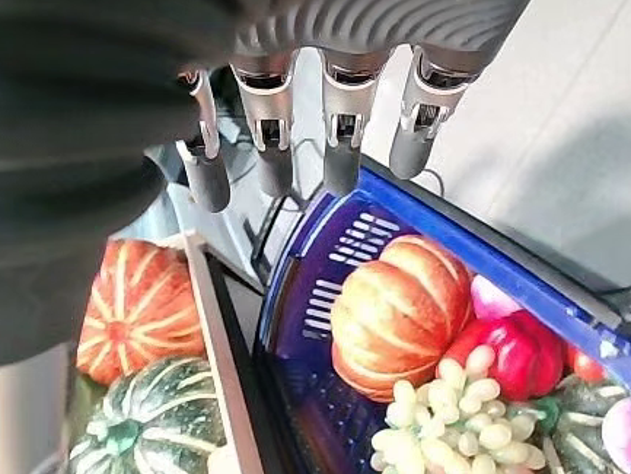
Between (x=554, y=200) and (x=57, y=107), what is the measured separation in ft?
2.518

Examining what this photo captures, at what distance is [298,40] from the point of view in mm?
99

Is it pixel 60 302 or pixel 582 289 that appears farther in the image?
pixel 582 289

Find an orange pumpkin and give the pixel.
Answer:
(134, 308)

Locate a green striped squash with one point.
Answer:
[147, 442]

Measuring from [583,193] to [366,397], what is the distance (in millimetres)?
422

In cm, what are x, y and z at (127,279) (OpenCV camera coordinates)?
(-25.1, 5.7, 61.3)

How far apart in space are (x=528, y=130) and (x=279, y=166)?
0.736m

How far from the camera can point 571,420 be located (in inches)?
17.43

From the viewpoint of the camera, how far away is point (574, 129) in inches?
28.69

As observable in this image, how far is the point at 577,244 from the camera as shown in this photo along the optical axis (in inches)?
26.21

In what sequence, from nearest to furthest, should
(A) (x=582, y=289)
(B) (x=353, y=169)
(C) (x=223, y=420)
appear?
(B) (x=353, y=169) < (A) (x=582, y=289) < (C) (x=223, y=420)

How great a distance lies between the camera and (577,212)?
2.237 ft

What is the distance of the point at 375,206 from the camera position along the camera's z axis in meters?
0.592

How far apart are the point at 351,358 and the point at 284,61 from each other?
0.457 meters

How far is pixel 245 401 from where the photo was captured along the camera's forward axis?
1.667 feet

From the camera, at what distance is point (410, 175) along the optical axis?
0.172m

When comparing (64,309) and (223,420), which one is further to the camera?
(223,420)

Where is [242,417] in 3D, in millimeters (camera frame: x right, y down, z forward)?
(-79, 196, 481)
